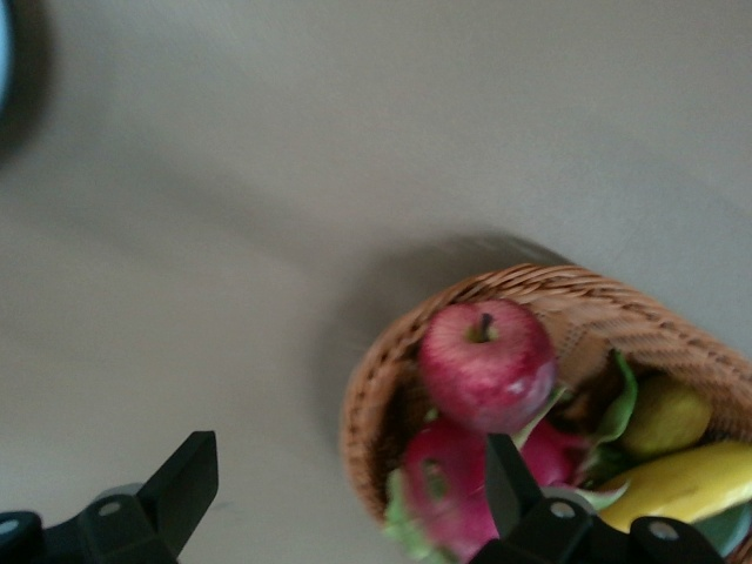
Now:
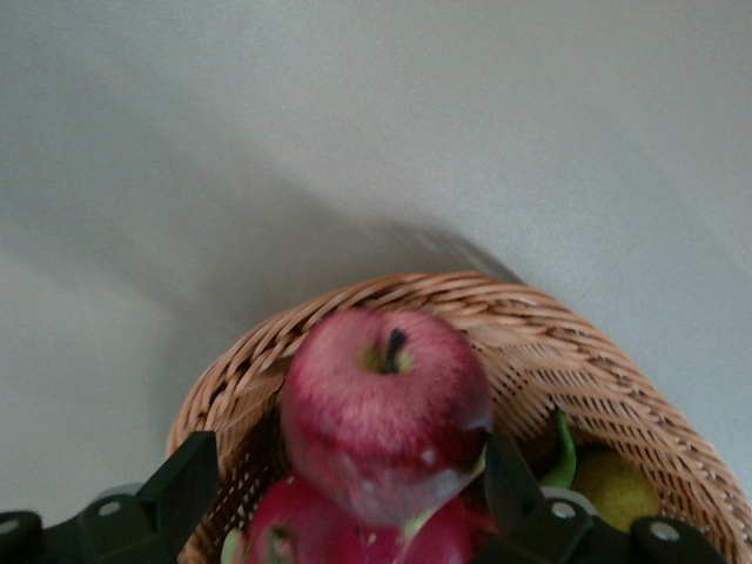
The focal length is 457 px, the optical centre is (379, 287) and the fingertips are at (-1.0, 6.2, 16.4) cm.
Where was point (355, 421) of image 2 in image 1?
[468, 372]
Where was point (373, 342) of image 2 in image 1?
[471, 324]
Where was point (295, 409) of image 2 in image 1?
[428, 372]
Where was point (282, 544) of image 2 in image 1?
[434, 467]
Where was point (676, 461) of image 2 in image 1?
[715, 369]
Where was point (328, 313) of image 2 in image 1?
[432, 311]
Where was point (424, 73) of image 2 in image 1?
[460, 127]
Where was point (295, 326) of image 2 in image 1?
[413, 324]
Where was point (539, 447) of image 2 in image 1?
[607, 380]
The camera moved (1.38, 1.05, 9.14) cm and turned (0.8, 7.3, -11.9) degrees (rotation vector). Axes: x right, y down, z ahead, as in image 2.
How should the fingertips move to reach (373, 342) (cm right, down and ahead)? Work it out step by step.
Same point in image 1: (471, 324)
Lens distortion: small
Corrected for the turn = (471, 324) rotated by (-0.8, -7.3, 11.9) degrees = (402, 342)
Shift in x = 402 - 373 = 29 px
Pixels from centre = 402 - 379 = 23 px
Depth = (focal length * move right - pixels from centre * move ahead) / shift = (457 * 1.38 - 23 * 9.14) / 29 = (630.66 - 210.22) / 29 = 420.44 / 29 = 14.5 cm
Right of the camera = (x - centre x) * depth / focal length = (373 - 379) * 14.5 / 457 = -0.2 cm
Down from the camera = (y - centre y) * depth / focal length = (342 - 287) * 14.5 / 457 = 1.7 cm
From the fingertips = (right, down, depth) - fingertips = (-0.2, 1.7, 14.5) - (-1.0, 6.2, 16.4) = (0.8, -4.5, -1.9) cm
If I closed now, would that point be between the fingertips? no
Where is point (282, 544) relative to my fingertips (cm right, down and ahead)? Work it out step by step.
Same point in image 1: (434, 467)
Lens distortion: small
Corrected for the turn = (434, 467) rotated by (-0.8, -7.3, 11.9) degrees = (337, 475)
Shift in y = 475 - 544 = -69 px
Pixels from centre = 475 - 287 = 188 px
Depth = (focal length * move down - pixels from centre * move ahead) / shift = (457 * 1.05 - 188 * 9.14) / (-69) = (479.85 - 1718.32) / (-69) = -1238.47 / (-69) = 17.9 cm
Right of the camera: about -3.9 cm
Down from the camera: about 10.2 cm
From the fingertips = (right, down, depth) - fingertips = (-3.9, 10.2, 17.9) - (-1.0, 6.2, 16.4) = (-2.9, 4.0, 1.5) cm
If I closed now, would that point be between the fingertips? no
